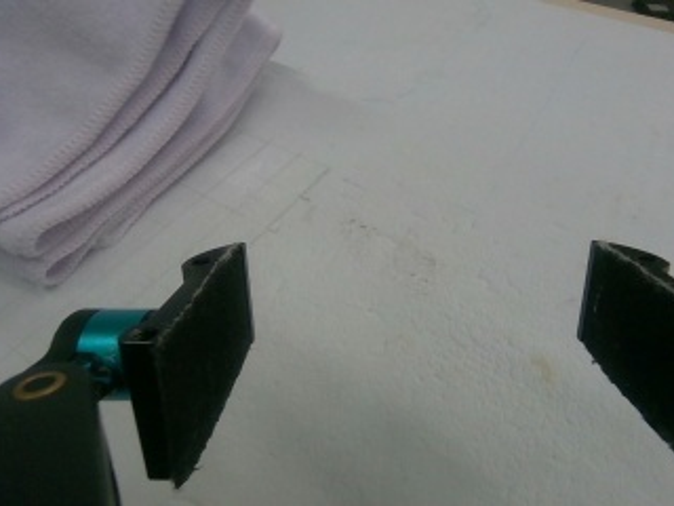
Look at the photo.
The point at (314, 443) sits 14.5 centimeters from the camera.
In this image, the depth of the point at (316, 26) is roughly 33.3 centimeters.
The z-distance from the camera to the point at (329, 70) is 29.2 centimeters.
The estimated depth of the point at (394, 220) from the camera is 20.6 centimeters.
The depth of the point at (17, 49) is 18.6 centimeters.
Along the depth axis, the point at (201, 24) lies beyond the point at (352, 378) by 3.5 centimeters.
The segment joining the point at (352, 378) and the point at (17, 49) has a length of 18.1 centimeters.
